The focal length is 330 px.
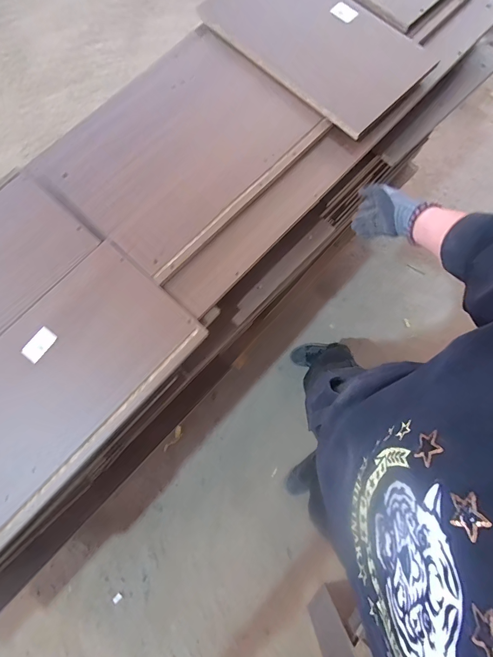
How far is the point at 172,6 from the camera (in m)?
1.916

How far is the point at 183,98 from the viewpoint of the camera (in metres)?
0.797

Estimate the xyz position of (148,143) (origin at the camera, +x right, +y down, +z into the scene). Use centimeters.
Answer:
(-23.3, -43.9, 78.7)

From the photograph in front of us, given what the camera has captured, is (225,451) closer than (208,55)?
No

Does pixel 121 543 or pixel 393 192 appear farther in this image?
pixel 121 543

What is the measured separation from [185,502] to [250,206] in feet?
3.990

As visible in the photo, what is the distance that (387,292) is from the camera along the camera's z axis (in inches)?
61.39

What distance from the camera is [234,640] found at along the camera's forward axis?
1.226m

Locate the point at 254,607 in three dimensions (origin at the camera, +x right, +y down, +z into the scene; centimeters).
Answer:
(3.0, 106.8, 126.7)

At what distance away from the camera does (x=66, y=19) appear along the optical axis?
6.291 feet

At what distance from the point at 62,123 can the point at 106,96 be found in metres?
0.276

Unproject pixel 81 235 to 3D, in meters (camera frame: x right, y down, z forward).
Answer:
(-0.361, -0.203, 0.726)

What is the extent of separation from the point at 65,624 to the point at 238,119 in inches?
73.38

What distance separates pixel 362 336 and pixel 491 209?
104.4cm

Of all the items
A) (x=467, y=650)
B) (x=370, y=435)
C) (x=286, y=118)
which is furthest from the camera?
(x=286, y=118)

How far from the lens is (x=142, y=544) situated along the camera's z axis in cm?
131.9

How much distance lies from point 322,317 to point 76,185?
3.834 feet

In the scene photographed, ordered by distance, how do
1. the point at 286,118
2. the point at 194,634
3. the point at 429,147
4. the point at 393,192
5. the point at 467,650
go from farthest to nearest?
the point at 429,147
the point at 194,634
the point at 286,118
the point at 393,192
the point at 467,650

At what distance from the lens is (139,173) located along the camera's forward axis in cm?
77.4

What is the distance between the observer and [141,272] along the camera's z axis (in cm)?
70.7

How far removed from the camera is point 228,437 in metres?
1.467

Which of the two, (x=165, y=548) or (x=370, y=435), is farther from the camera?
(x=165, y=548)

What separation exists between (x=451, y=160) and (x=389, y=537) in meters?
2.101
